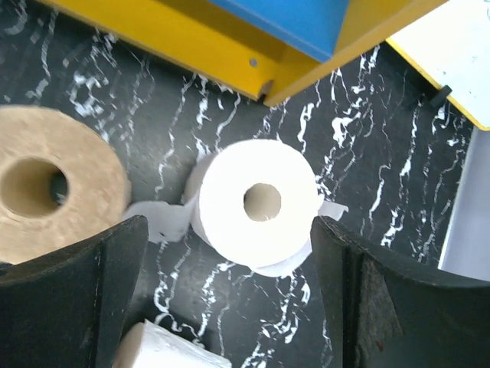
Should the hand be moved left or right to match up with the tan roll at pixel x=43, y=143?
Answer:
left
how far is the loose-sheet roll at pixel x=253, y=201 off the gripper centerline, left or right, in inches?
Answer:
right by 0.6in
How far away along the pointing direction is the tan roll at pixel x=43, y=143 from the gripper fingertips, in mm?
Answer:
70mm
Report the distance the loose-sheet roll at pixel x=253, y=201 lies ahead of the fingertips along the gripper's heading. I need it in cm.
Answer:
8.6cm
